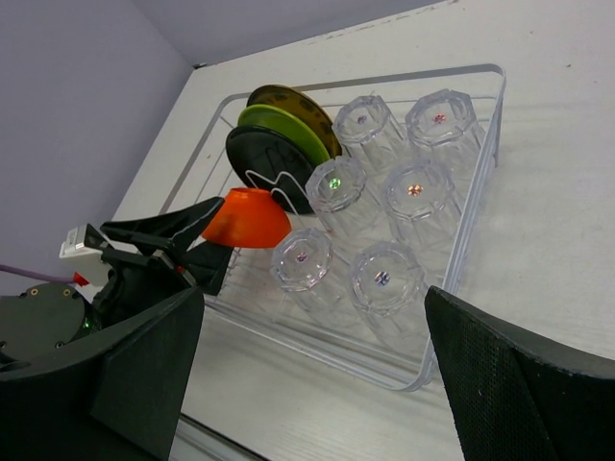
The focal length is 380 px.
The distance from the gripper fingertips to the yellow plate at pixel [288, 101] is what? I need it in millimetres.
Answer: About 344 millimetres.
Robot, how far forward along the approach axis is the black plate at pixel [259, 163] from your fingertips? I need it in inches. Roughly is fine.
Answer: About 12 inches.
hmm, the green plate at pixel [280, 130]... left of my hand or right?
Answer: Left.
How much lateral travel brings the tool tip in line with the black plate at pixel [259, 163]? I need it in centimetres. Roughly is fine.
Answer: 7 centimetres to the left.
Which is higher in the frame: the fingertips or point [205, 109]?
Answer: Point [205, 109].
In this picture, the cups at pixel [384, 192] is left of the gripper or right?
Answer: Right.
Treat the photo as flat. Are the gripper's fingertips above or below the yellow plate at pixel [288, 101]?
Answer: Below.
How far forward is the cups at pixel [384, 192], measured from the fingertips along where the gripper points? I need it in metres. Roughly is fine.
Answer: About 0.17 metres.
